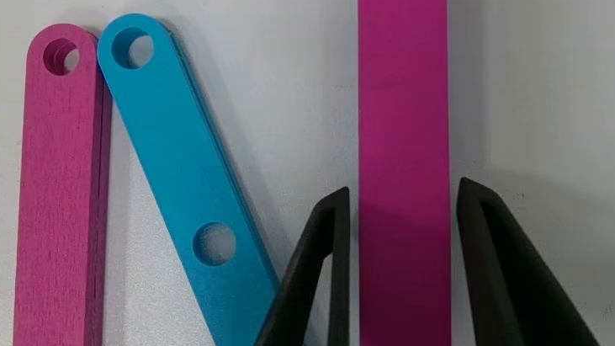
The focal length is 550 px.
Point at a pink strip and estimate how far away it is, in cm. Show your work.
Pixel: (404, 193)
Endpoints: (359, 191), (449, 191)
Apparent size = 449 − 359 = 90 px
Real size ≈ 1.9 cm
Depth = focal length × real size ÷ apparent size = 550 × 1.9 ÷ 90 = 11.6 cm
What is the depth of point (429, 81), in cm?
11.7
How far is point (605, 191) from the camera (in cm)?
12.7
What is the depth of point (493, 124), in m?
0.130
